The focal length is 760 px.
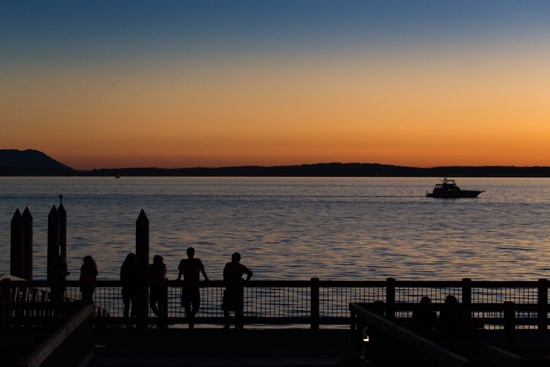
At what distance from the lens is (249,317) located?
51.0 ft

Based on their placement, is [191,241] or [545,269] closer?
[545,269]

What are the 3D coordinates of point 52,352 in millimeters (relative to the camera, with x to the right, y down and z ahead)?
(-2633, 1998, 9008)

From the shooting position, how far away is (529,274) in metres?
47.2

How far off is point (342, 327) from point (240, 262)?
27330 millimetres

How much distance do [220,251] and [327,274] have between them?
15971 millimetres

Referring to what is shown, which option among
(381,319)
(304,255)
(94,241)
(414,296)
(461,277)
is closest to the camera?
(381,319)

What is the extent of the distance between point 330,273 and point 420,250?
20.1 m

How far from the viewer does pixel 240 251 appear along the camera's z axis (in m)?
59.0

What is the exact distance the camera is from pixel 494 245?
70.7m

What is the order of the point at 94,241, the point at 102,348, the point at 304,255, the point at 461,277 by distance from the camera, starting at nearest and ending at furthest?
the point at 102,348 → the point at 461,277 → the point at 304,255 → the point at 94,241

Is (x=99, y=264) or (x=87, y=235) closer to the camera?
(x=99, y=264)

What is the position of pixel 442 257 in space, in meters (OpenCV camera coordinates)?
(12.60, 5.58, 57.25)

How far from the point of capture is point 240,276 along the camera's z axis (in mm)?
15742

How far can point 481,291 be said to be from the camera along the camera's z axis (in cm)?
3272

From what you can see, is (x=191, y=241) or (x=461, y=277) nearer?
(x=461, y=277)

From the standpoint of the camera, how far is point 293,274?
44.7 meters

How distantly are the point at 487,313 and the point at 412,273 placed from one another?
19.0 meters

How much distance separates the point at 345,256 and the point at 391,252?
5770mm

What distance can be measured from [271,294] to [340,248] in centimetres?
3281

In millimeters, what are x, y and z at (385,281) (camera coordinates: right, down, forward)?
(2236, 1976, 15359)

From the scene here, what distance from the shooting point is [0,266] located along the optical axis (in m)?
47.3
